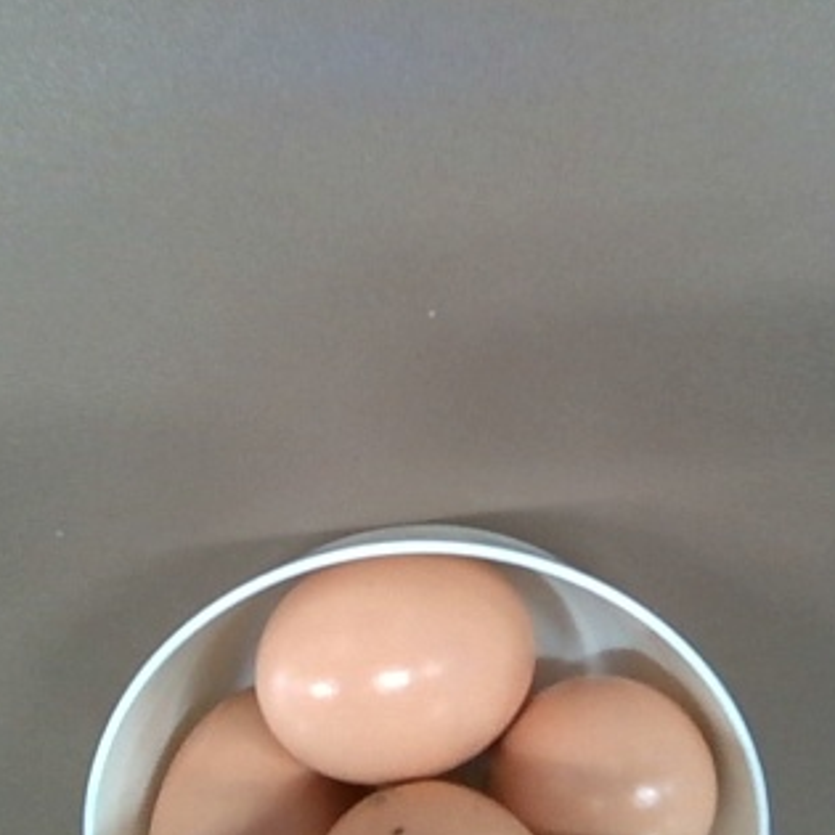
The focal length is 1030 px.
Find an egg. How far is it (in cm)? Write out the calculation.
Pixel: (398, 658)
Opposite edges: (257, 691), (534, 645)
Apparent size = √((534 - 257)² + (691 - 645)²) = 281 px
Physical size ≈ 5.0 cm
Distance from the camera = focal length × physical size / apparent size = 1030 × 5.0 / 281 = 18.3 cm
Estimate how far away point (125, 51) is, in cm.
18.0
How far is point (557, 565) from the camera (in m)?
0.178
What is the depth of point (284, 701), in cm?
17.3
